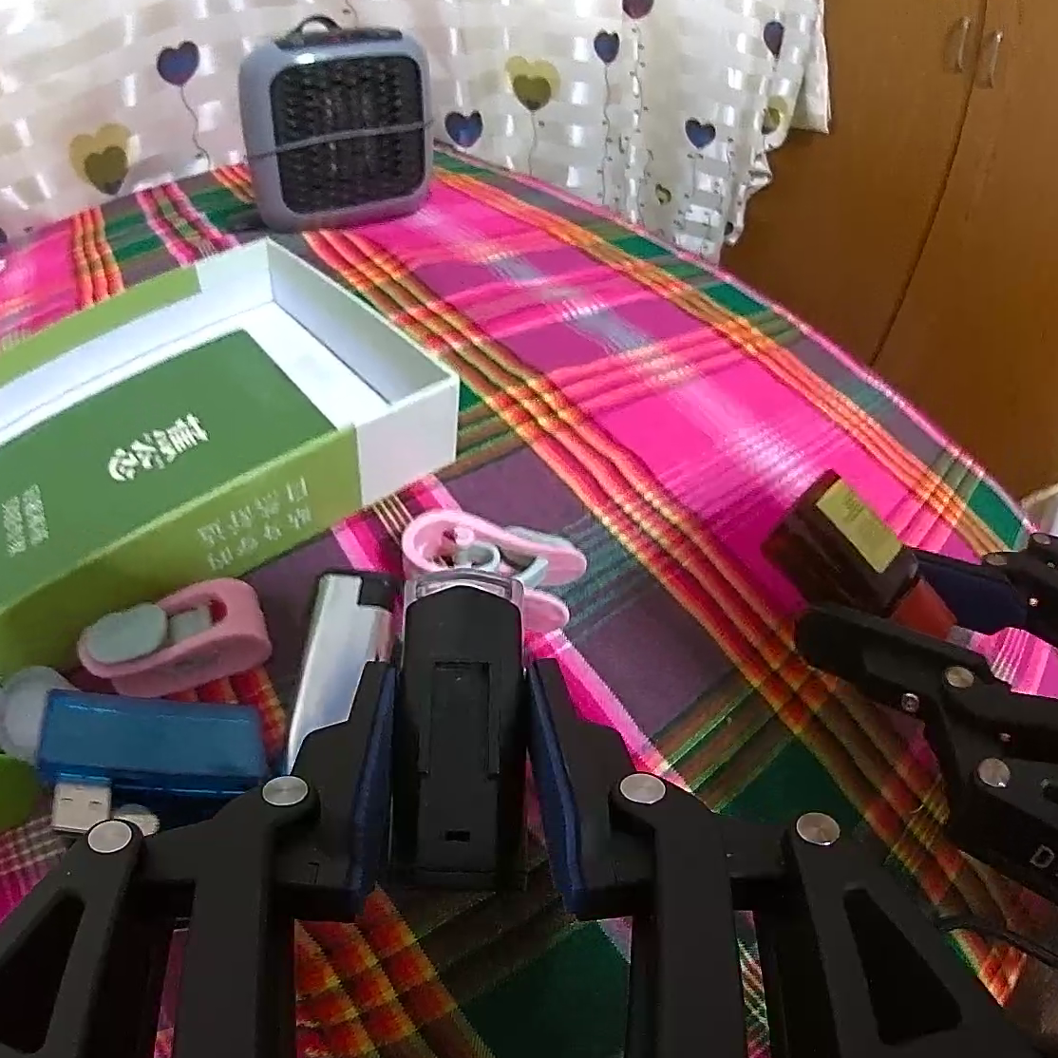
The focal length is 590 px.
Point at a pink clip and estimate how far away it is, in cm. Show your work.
Location: (437, 538)
Endpoints: (403, 533), (545, 583)
Size in pixels = sqrt((545 - 403)^2 + (583 - 533)^2) = 151 px
Actual size ≈ 4.0 cm
Depth = focal length * actual size / size in pixels = 590 * 4.0 / 151 = 15.6 cm
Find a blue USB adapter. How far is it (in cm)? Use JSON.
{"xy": [173, 758], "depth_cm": 10.6}
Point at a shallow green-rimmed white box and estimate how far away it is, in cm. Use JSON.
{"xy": [189, 427], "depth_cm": 20.3}
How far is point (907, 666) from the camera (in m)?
0.103
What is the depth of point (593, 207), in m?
0.386
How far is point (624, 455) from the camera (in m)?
0.203
